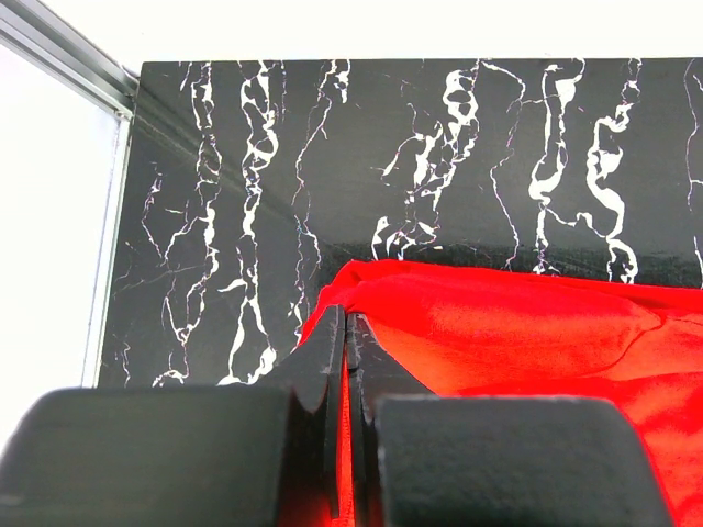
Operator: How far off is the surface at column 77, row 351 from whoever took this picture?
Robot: 358 millimeters
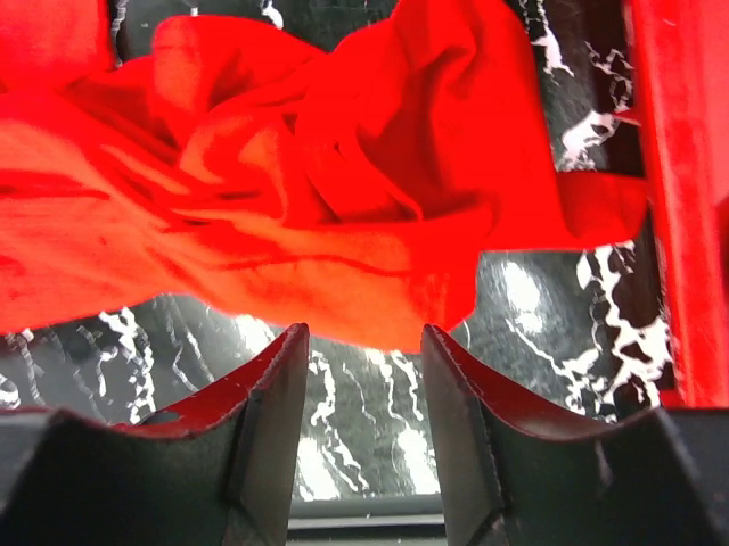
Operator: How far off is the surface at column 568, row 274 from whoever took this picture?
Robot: 228 millimeters
